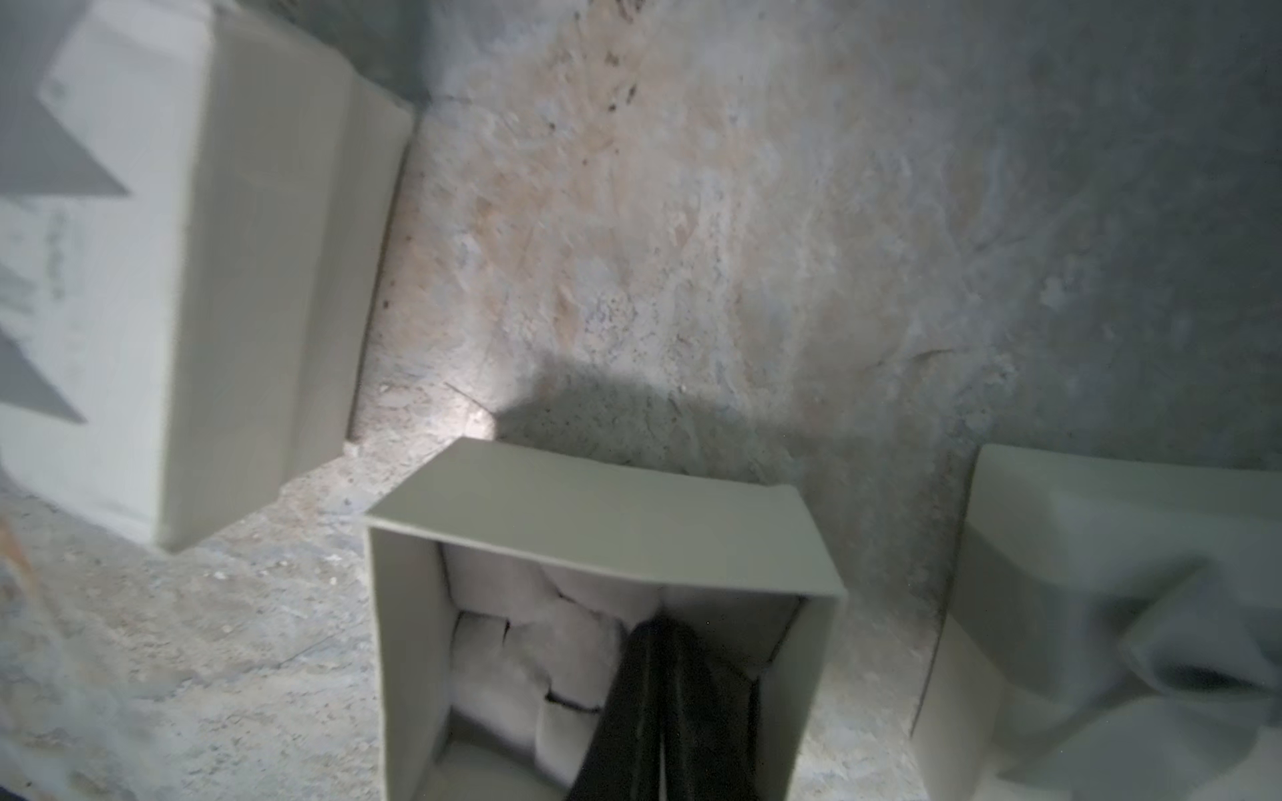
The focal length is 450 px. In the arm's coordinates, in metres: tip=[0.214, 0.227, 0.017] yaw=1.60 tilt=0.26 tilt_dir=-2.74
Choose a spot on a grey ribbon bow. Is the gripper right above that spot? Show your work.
Grey ribbon bow: at (1159, 743)
Going straight down, the gripper lands at: (660, 611)
Error right in the image ≈ 0.086 m
Error up in the image ≈ 0.001 m
Image right, in the arm's axes = (cos(yaw), sin(yaw)) = (cos(1.60), sin(1.60)) = (-0.029, 1.000)
Image up, in the arm's axes = (-sin(yaw), cos(yaw)) = (-1.000, -0.029)
Move = error right × image right + error up × image up = 0.086 × (-0.029, 1.000) + 0.001 × (-1.000, -0.029) = (-0.003, 0.086) m
Goal = tip + move = (0.214, 0.227) + (-0.003, 0.086) = (0.211, 0.313) m
Length of the move = √((-0.003)² + 0.086²) = 0.086 m
Lined up (within 0.02 m)? 0.086 ≥ 0.02, so no
